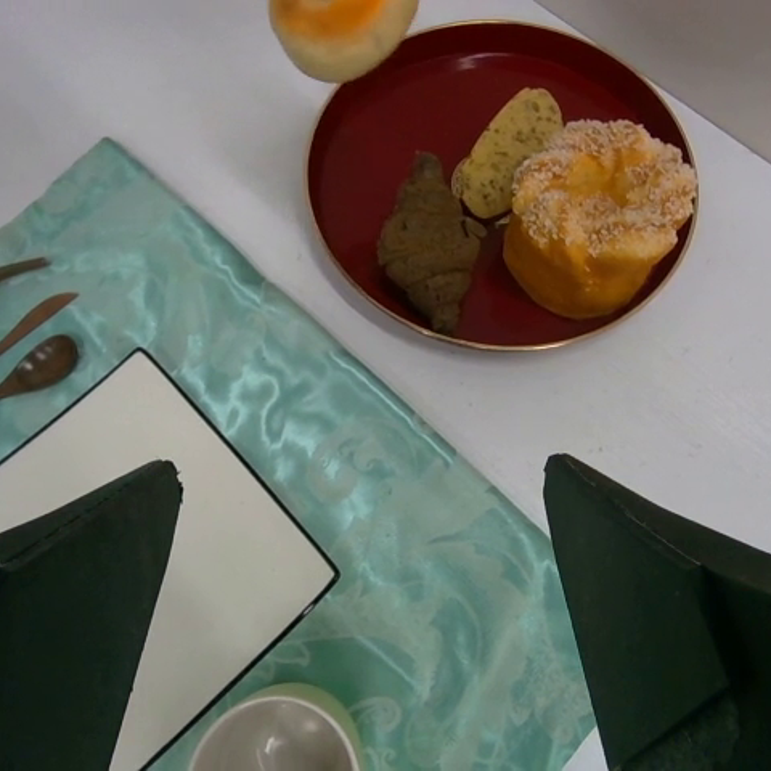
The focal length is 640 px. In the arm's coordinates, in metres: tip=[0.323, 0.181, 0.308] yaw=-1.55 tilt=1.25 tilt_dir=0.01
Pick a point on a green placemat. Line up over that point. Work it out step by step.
Green placemat: at (440, 638)
Where the gripper would land: (370, 580)
Offset right in the image ~ 0.043 m
Offset up in the image ~ -0.036 m
Image right, in the arm's axes = (cos(yaw), sin(yaw)) = (cos(-1.55), sin(-1.55)) = (0.021, -1.000)
Image up, in the arm's axes = (-sin(yaw), cos(yaw)) = (1.000, 0.021)
Move = offset right * image right + offset up * image up = 0.043 * (0.021, -1.000) + (-0.036) * (1.000, 0.021) = (-0.035, -0.044) m
New position = tip + move = (0.323, 0.181) + (-0.035, -0.044) = (0.288, 0.137) m
Length of the move = sqrt((-0.035)**2 + (-0.044)**2) = 0.056 m
Lined up to begin with (within 0.02 m)? 0.056 >= 0.02, so no
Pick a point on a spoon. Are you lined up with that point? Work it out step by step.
Spoon: at (52, 360)
Where the gripper would land: (370, 580)
Offset right in the image ~ -0.226 m
Offset up in the image ~ 0.150 m
Image right, in the arm's axes = (cos(yaw), sin(yaw)) = (cos(-1.55), sin(-1.55)) = (0.021, -1.000)
Image up, in the arm's axes = (-sin(yaw), cos(yaw)) = (1.000, 0.021)
Move = offset right * image right + offset up * image up = -0.226 * (0.021, -1.000) + 0.150 * (1.000, 0.021) = (0.145, 0.229) m
New position = tip + move = (0.323, 0.181) + (0.145, 0.229) = (0.468, 0.410) m
Length of the move = sqrt(0.145**2 + 0.229**2) = 0.271 m
Lined up (within 0.02 m)? 0.271 >= 0.02, so no
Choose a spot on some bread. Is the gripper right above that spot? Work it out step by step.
Bread: at (334, 39)
Where the gripper would land: (370, 580)
Offset right in the image ~ -0.017 m
Offset up in the image ~ 0.252 m
Image right, in the arm's axes = (cos(yaw), sin(yaw)) = (cos(-1.55), sin(-1.55)) = (0.021, -1.000)
Image up, in the arm's axes = (-sin(yaw), cos(yaw)) = (1.000, 0.021)
Move = offset right * image right + offset up * image up = -0.017 * (0.021, -1.000) + 0.252 * (1.000, 0.021) = (0.252, 0.022) m
New position = tip + move = (0.323, 0.181) + (0.252, 0.022) = (0.575, 0.203) m
Length of the move = sqrt(0.252**2 + 0.022**2) = 0.253 m
Lined up (within 0.02 m)? 0.253 >= 0.02, so no
